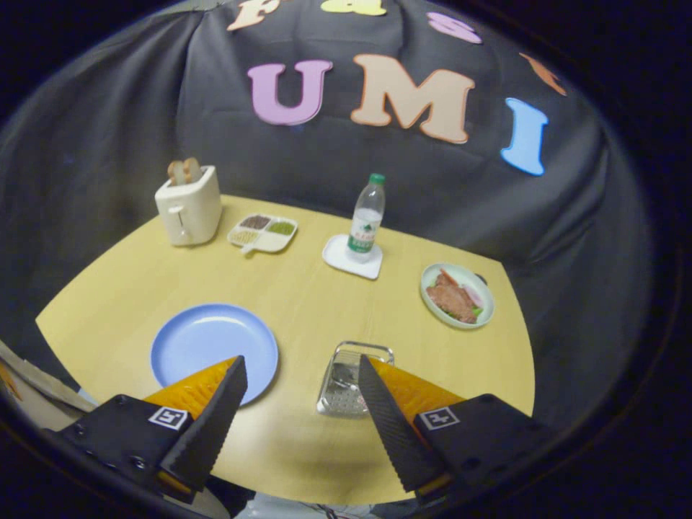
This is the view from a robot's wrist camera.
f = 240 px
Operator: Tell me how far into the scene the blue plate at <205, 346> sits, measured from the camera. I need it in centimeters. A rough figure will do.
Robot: 31 cm
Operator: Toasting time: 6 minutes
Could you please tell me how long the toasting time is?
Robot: The toasting time is 6 minutes.
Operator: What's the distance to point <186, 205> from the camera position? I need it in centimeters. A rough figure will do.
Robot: 43 cm
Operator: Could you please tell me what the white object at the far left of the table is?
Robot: A white toaster
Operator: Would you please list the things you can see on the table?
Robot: I can see a toaster with bread, a divided dish, a bottle on a small tray, a bowl of food, a blue plate and a metal grater-like object.
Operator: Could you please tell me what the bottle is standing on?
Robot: The bottle is standing on a small white tray.
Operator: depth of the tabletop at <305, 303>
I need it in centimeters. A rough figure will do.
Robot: 44 cm
